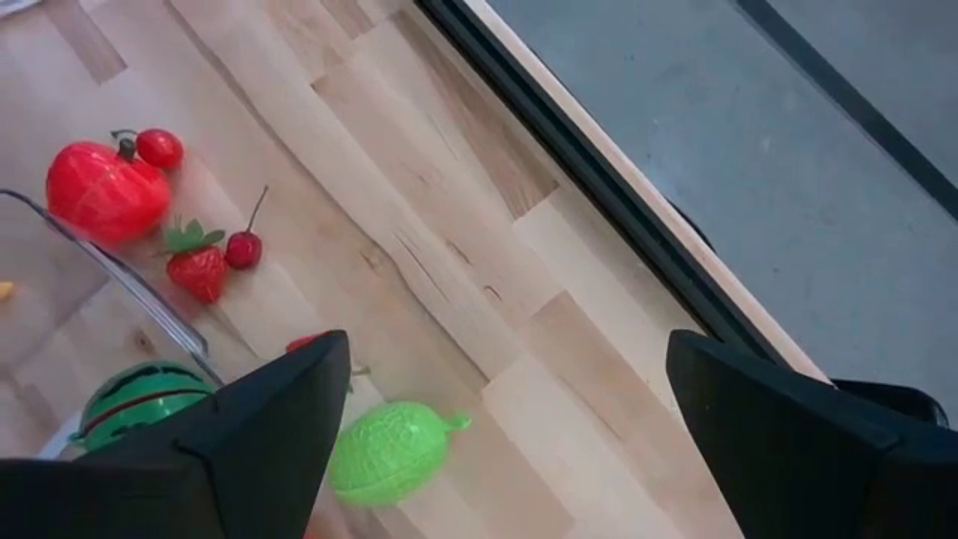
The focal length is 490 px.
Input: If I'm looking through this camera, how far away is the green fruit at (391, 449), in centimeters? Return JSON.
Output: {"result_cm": 25}
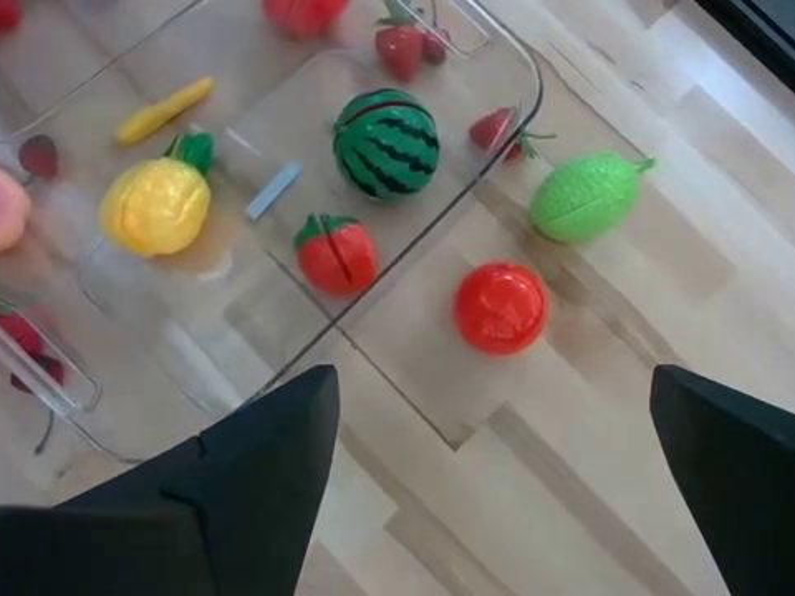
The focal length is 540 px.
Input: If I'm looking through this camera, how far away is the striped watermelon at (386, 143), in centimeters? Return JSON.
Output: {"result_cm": 30}
